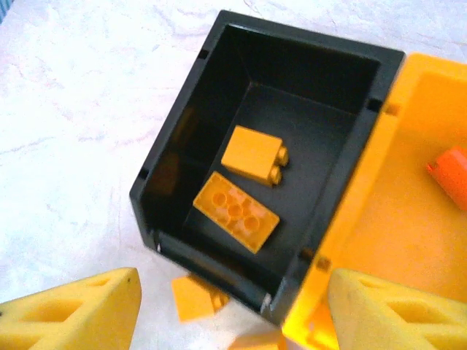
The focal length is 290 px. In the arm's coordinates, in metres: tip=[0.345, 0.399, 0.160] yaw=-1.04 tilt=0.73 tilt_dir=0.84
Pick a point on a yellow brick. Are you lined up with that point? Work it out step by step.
Yellow brick: at (250, 222)
Where the gripper would land, going straight down: (280, 260)
Gap right in the image ≈ -0.021 m
Gap up in the image ≈ 0.028 m
Image right, in the arm's axes = (cos(yaw), sin(yaw)) = (cos(-1.04), sin(-1.04)) = (0.506, -0.862)
Image up, in the arm's axes = (-sin(yaw), cos(yaw)) = (0.862, 0.506)
Move = gap right × image right + gap up × image up = -0.021 × (0.506, -0.862) + 0.028 × (0.862, 0.506) = (0.014, 0.032) m
Goal = tip + move = (0.345, 0.399) + (0.014, 0.032) = (0.359, 0.431) m
Length of the move = √(0.014² + 0.032²) = 0.035 m
Lined up (within 0.02 m)? 0.035 ≥ 0.02, so no
